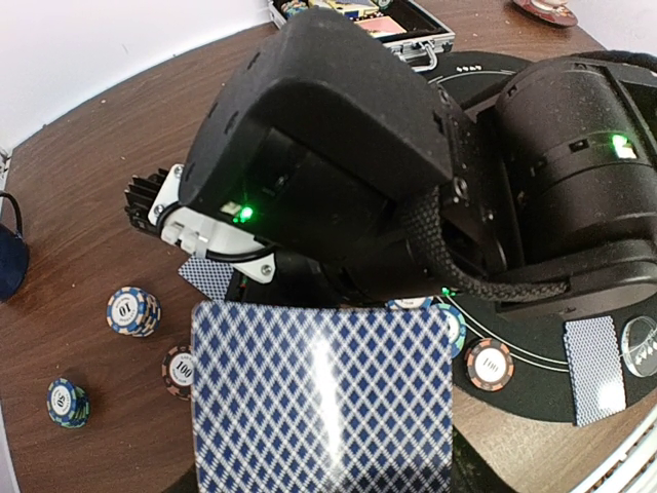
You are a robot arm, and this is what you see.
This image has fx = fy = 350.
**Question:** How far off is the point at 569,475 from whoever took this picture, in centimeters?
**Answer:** 20.7 cm.

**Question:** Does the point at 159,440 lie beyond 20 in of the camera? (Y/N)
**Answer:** N.

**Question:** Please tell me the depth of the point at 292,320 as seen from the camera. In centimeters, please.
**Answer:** 7.6 cm.

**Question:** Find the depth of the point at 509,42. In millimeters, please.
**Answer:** 440 mm.

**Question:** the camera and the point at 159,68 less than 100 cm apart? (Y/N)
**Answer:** Y.

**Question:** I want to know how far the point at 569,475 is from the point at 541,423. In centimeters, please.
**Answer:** 6.0 cm.

